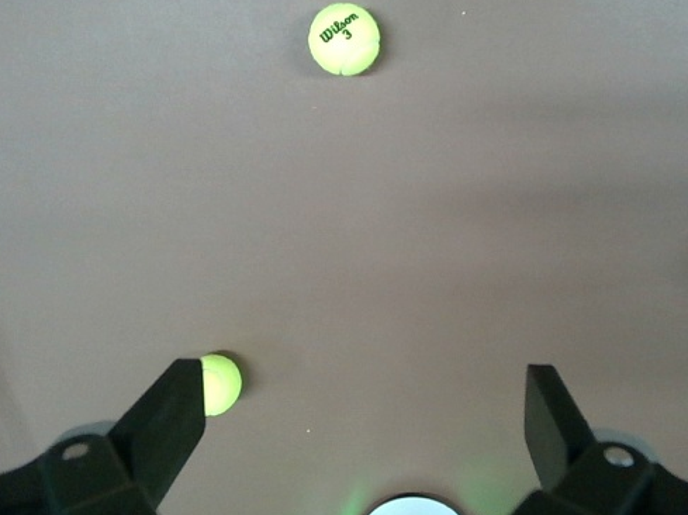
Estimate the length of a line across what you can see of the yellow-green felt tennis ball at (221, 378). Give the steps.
Actual size ≈ 6.4 cm
Edges: (219, 354), (224, 412)
Size in the image = sqrt((224 - 219)^2 + (412 - 354)^2) = 58 px
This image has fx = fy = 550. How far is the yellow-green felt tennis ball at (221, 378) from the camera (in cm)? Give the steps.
Distance = focal length * actual size / size in the image = 550 * 6.4 / 58 = 60.7 cm
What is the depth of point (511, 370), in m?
0.655
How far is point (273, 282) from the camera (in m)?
0.630
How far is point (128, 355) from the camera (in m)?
0.656
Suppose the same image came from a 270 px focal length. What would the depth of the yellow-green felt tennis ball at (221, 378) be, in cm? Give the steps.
Distance = focal length * actual size / size in the image = 270 * 6.4 / 58 = 29.8 cm
